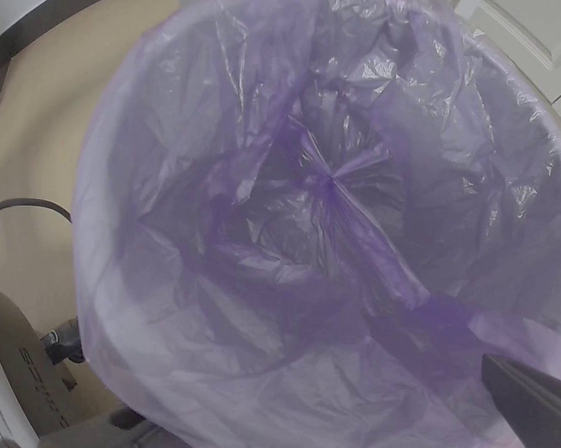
[request] What is the distance between the point at (557, 106) and the point at (504, 18), measured point to point? I need it in centimetres.
[reply] 22.0
[request] Give me the depth of the point at (522, 65). I need it in centimetres.
[reply] 33.7
[request] The point at (520, 38) is less than 20 cm from camera, true?
[reply] no
[request] For this image, is the point at (557, 106) less than 10 cm away from the camera?
[reply] no
